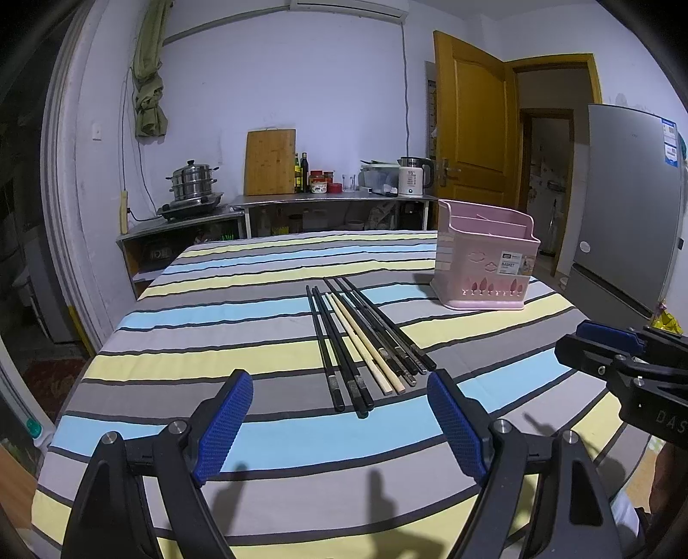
**Is point (x=202, y=245) more distant from the camera than 0.3 m? (Y/N)**
Y

**Quick one: depth of point (x=408, y=425), in meters? Digits only.**
0.19

**Camera-to-point (x=499, y=124) range, in meters? Digits only.**
1.33

**Is point (x=558, y=226) nearer the camera than point (x=349, y=73) is? (Y/N)**
N

**how far between point (x=499, y=110) and point (x=499, y=124)
In meters, please. Digits only.**
0.11

**distance point (x=339, y=139) and point (x=349, y=73)
In meters, please. Digits only.**
0.52

